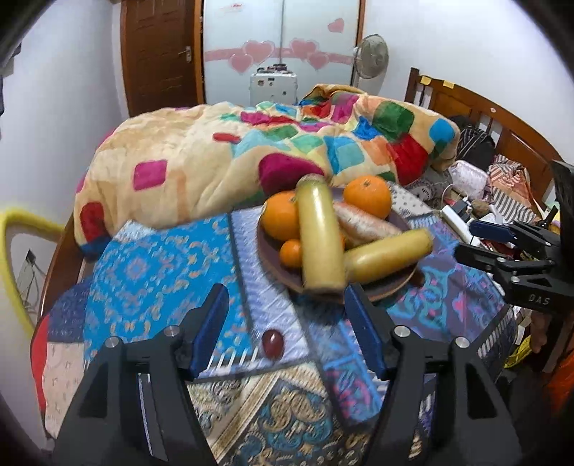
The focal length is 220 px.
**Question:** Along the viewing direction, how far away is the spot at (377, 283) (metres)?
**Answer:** 0.205

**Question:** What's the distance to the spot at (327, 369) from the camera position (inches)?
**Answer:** 6.1

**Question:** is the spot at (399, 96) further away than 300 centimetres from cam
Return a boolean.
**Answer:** False

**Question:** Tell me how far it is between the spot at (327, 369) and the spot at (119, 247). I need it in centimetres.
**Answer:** 30.2

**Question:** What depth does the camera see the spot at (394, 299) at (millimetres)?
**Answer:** 203

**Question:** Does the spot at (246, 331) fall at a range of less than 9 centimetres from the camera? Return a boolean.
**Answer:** False

